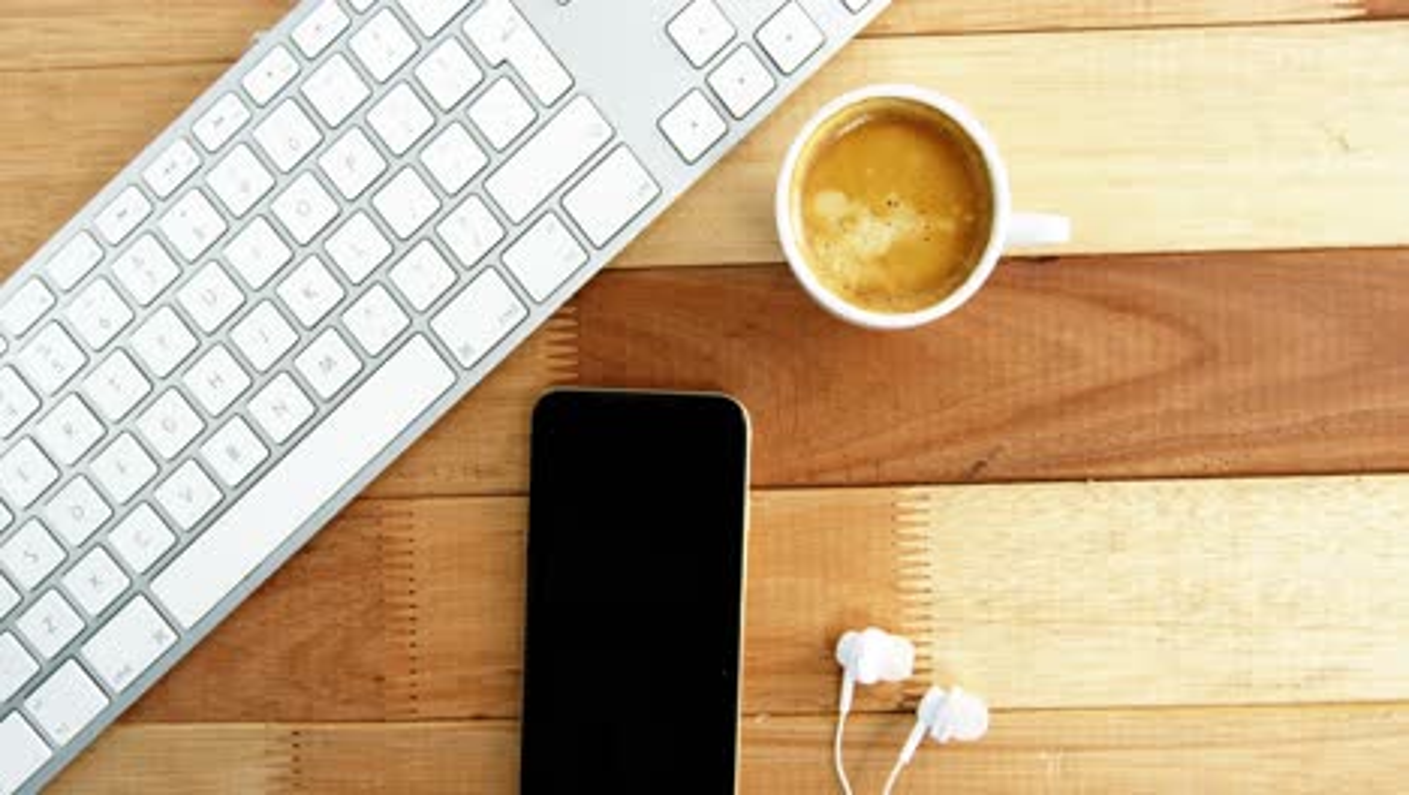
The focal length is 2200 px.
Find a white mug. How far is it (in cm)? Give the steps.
Position in the image: (992, 251)
Endpoints: (778, 203), (1070, 224)
Apparent size = sqrt((1070 - 778)^2 + (224 - 203)^2) = 293 px
Real size ≈ 7.2 cm
Distance from the camera = focal length * real size / apparent size = 2200 * 7.2 / 293 = 54.1 cm
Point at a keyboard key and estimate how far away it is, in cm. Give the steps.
Position in the image: (302, 483)
Endpoints: (167, 609), (438, 356)
Apparent size = sqrt((438 - 167)^2 + (609 - 356)^2) = 371 px
Real size ≈ 9.5 cm
Distance from the camera = focal length * real size / apparent size = 2200 * 9.5 / 371 = 56.3 cm
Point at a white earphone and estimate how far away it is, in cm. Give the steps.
Position in the image: (871, 660)
Endpoints: (844, 676), (910, 642)
Apparent size = sqrt((910 - 844)^2 + (676 - 642)^2) = 74 px
Real size ≈ 1.9 cm
Distance from the camera = focal length * real size / apparent size = 2200 * 1.9 / 74 = 56.5 cm
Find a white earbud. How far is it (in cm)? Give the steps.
Position in the image: (946, 721)
Endpoints: (901, 751), (982, 703)
Apparent size = sqrt((982 - 901)^2 + (751 - 703)^2) = 94 px
Real size ≈ 2.4 cm
Distance from the camera = focal length * real size / apparent size = 2200 * 2.4 / 94 = 56.2 cm
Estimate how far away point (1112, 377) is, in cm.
57.7
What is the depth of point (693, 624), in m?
0.575
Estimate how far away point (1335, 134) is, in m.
0.569
